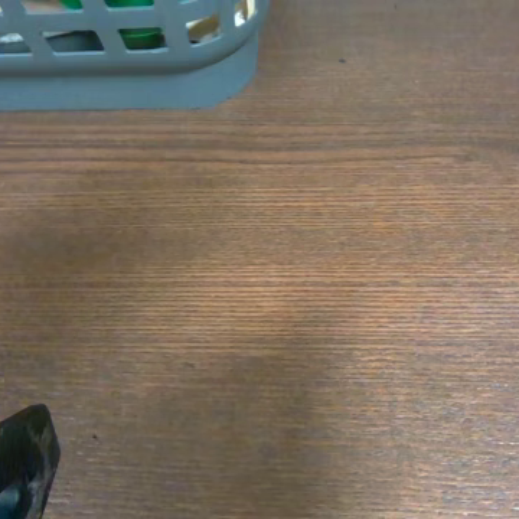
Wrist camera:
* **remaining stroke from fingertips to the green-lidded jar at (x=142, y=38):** 0.19 meters
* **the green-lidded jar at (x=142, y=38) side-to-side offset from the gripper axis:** 0.08 meters left
